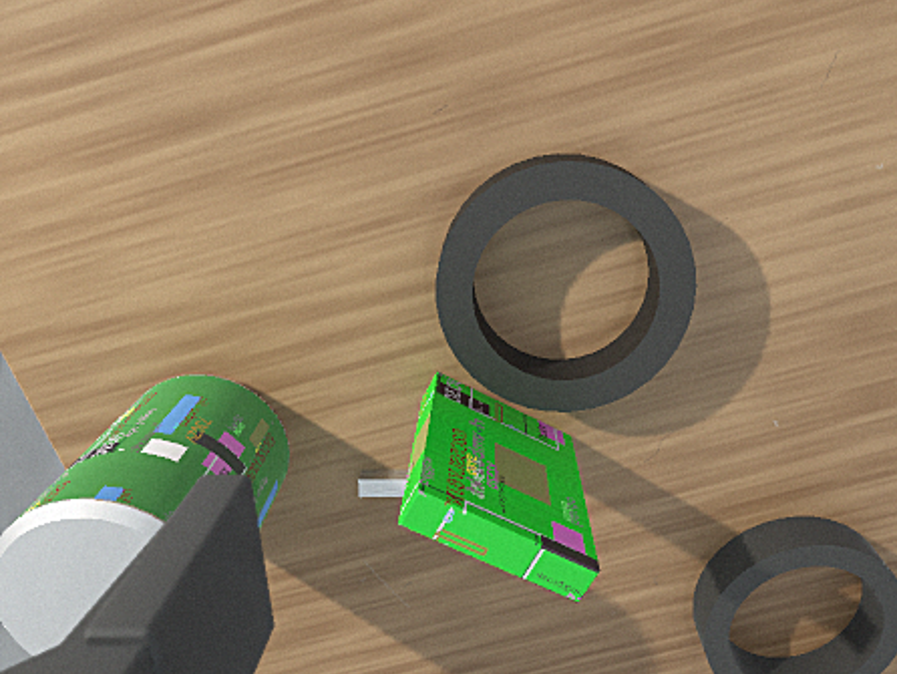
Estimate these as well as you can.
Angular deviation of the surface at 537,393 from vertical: 90 degrees
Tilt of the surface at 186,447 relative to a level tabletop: 90 degrees
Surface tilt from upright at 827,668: 0 degrees
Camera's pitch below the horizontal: 70 degrees
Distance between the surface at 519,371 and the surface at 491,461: 0.044 m
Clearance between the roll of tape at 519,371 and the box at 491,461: 0.011 m
